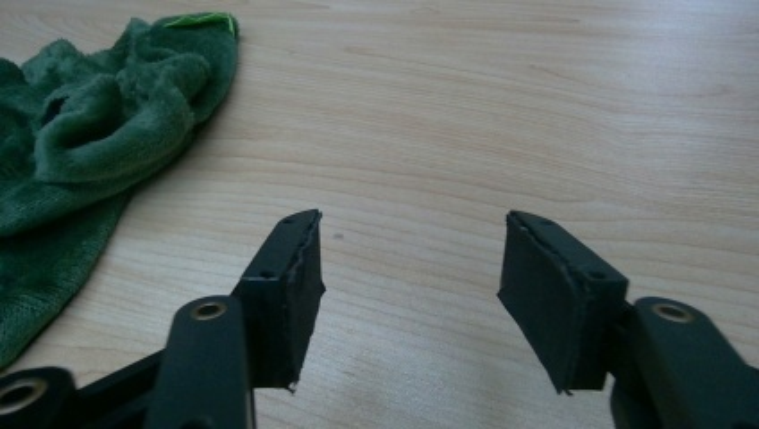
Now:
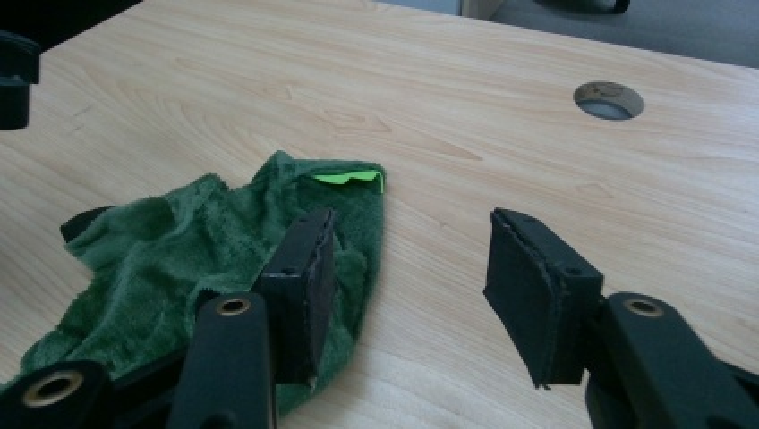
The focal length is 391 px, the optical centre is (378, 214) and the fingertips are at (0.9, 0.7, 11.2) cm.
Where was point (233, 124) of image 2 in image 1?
[95, 21]
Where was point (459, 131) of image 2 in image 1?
out of view
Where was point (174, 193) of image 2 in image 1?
[27, 64]
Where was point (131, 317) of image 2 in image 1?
out of view
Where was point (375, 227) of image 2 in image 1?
[223, 50]
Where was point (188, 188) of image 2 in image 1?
[40, 55]
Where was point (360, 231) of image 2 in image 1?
[208, 53]
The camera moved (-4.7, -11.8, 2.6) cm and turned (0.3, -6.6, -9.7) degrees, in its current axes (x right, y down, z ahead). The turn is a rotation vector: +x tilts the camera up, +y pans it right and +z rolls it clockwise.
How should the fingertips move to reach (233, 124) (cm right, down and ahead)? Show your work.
Match in image 1: (95, 21)
Lens distortion: small
With the camera's turn undone = (95, 21) rotated by (-0.3, 6.6, 9.7) degrees = (192, -2)
Parallax in y = -2 - 124 = -126 px
Pixels from centre = -2 - 214 = -216 px
Depth = (focal length × move down - pixels from centre × move ahead) / parallax = (391 × (-11.8) - (-216) × 2.6) / (-126) = (-4613.8 - (-561.6)) / (-126) = -4052.2 / (-126) = 32.2 cm
Right of the camera = (x - centre x) × depth / focal length = (233 - 378) × 32.2 / 391 = -11.9 cm
Down from the camera = (y - centre y) × depth / focal length = (124 - 214) × 32.2 / 391 = -7.4 cm
Offset = (right, down, depth) - fingertips = (-11.9, -7.4, 32.2) - (0.9, 0.7, 11.2) = (-12.8, -8.1, 21.0) cm
Between the fingers? no
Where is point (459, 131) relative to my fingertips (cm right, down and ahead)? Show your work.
Match in image 1: out of view, so can't triangulate
Depth ≈ 28.8 cm
Right of the camera = (x - centre x) × depth / focal length = (459 - 378) × 28.8 / 391 = 6.0 cm
Down from the camera = (y - centre y) × depth / focal length = (131 - 214) × 28.8 / 391 = -6.1 cm
Offset = (right, down, depth) - fingertips = (6.0, -6.1, 28.8) - (0.9, 0.7, 11.2) = (5.1, -6.8, 17.6) cm
Between the fingers? no
